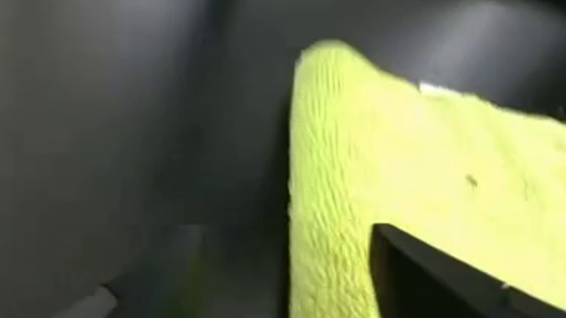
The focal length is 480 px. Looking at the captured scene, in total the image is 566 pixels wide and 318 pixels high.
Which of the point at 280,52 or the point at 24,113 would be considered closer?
the point at 24,113

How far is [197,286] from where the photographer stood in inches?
3.81

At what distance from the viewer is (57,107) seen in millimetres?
176

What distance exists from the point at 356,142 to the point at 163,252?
10.4 cm

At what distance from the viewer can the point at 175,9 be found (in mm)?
241

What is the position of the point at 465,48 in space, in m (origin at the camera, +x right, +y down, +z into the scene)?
(0.106, -0.065, 0.291)

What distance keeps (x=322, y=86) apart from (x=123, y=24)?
0.328ft

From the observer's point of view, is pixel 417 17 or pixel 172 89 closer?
pixel 172 89

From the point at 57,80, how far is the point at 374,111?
127mm

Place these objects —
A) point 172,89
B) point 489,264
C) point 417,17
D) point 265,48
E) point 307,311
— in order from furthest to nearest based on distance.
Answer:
point 417,17 → point 265,48 → point 172,89 → point 489,264 → point 307,311

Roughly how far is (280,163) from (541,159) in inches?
4.67

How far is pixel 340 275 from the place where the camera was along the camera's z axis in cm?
14.0

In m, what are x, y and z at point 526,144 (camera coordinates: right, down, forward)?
(0.108, -0.007, 0.225)

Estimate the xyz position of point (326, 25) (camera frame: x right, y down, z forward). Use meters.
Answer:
(0.023, -0.073, 0.268)

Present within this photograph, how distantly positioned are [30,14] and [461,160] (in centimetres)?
19.9

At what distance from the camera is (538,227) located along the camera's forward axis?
0.190 metres

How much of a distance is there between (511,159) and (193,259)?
0.173 metres

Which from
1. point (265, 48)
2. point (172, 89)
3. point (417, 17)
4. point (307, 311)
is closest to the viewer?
point (307, 311)

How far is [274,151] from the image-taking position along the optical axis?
0.630 feet

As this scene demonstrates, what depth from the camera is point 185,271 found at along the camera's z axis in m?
0.083

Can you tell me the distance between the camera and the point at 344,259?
0.469 feet

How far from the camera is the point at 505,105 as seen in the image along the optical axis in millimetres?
258
